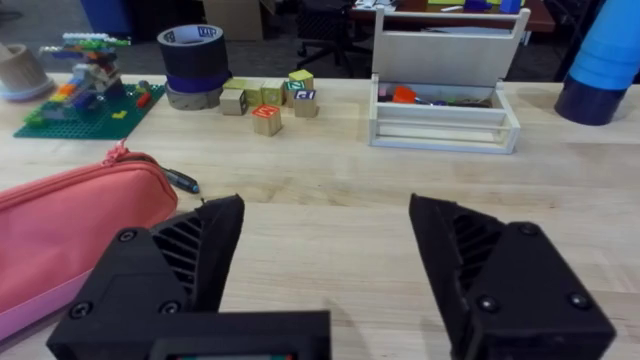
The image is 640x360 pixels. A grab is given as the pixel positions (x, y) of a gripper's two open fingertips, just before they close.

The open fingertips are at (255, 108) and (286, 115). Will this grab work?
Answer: No

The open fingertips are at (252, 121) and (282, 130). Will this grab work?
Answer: Yes

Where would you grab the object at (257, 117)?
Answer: [[245, 131], [290, 124]]

